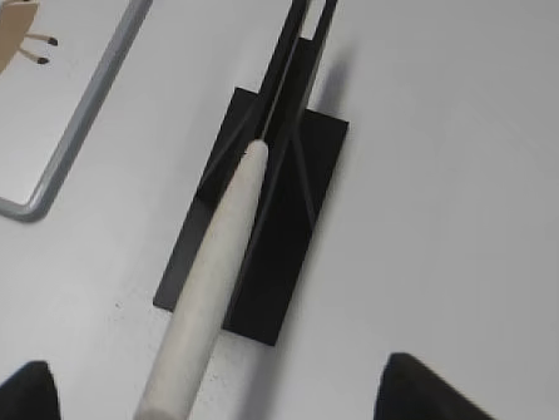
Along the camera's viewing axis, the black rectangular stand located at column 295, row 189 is 13 inches out.
